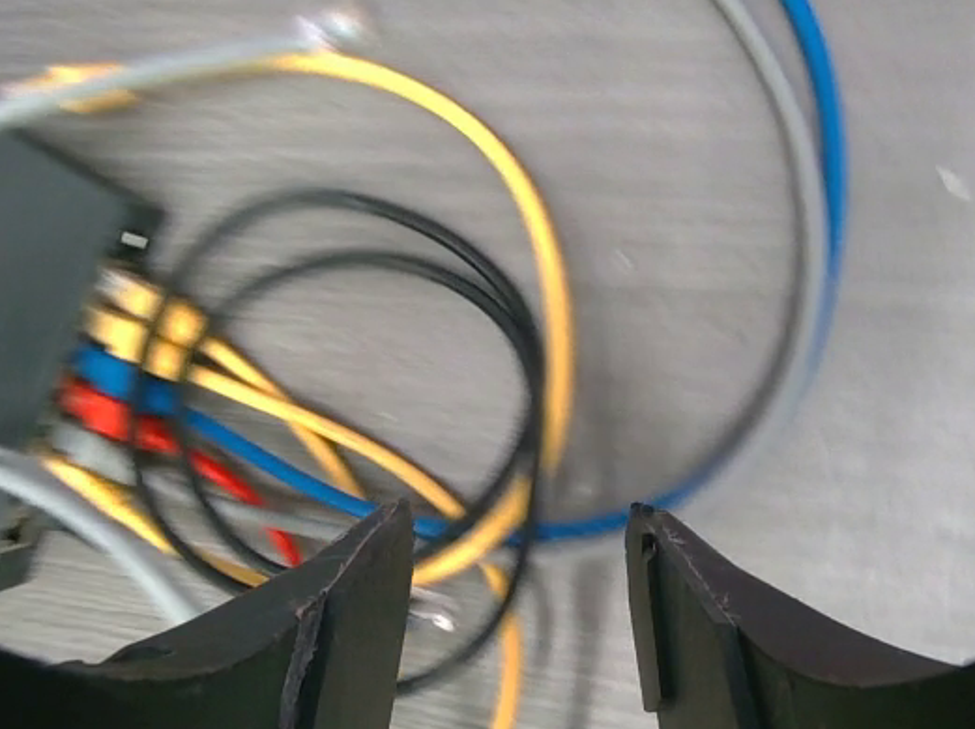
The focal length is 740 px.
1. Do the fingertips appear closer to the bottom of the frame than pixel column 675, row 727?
No.
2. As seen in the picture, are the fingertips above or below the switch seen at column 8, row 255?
In the picture, the fingertips are below the switch seen at column 8, row 255.
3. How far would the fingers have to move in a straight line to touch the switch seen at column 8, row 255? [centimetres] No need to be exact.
Around 21 cm, I'd say.
